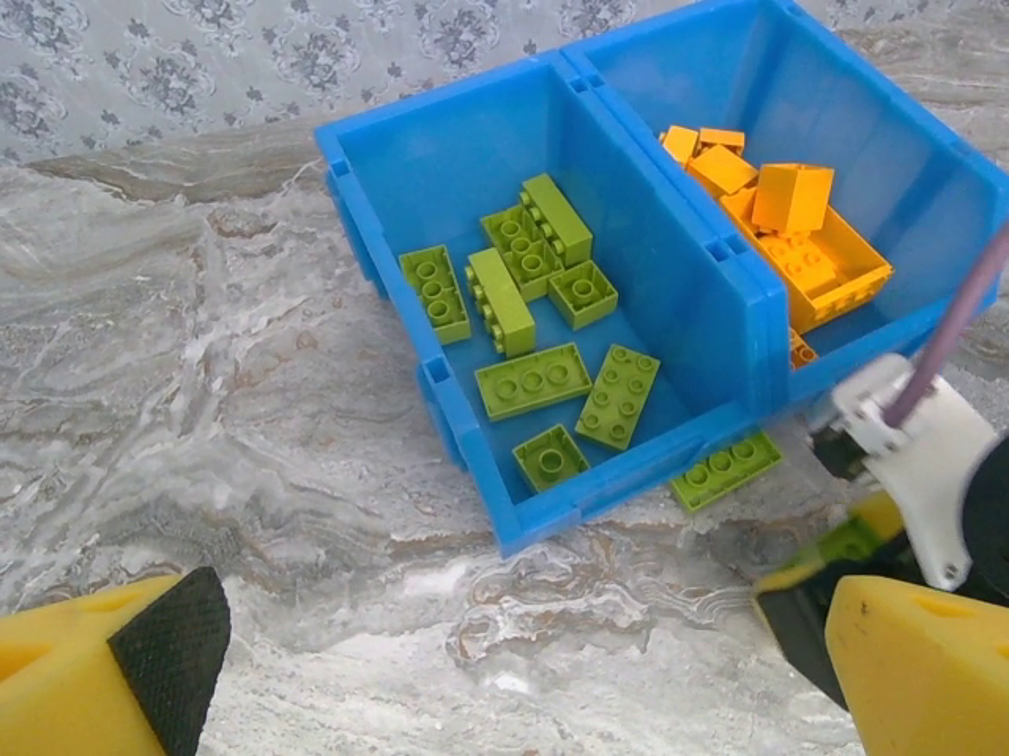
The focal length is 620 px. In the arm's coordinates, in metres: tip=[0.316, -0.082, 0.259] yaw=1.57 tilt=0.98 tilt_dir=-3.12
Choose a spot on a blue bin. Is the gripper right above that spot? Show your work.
Blue bin: at (631, 478)
Spot straight below the gripper: (534, 702)
Error right in the image ≈ 0.049 m
Error up in the image ≈ 0.096 m
Image right, in the arm's axes = (cos(yaw), sin(yaw)) = (cos(1.57), sin(1.57)) = (0.001, 1.000)
Image up, in the arm's axes = (-sin(yaw), cos(yaw)) = (-1.000, 0.001)
Move = error right × image right + error up × image up = 0.049 × (0.001, 1.000) + 0.096 × (-1.000, 0.001) = (-0.096, 0.049) m
Target = tip + move = (0.316, -0.082) + (-0.096, 0.049) = (0.220, -0.033) m
Distance to move = √((-0.096)² + 0.049²) = 0.108 m
Lined up (within 0.02 m)? 0.108 ≥ 0.02, so no
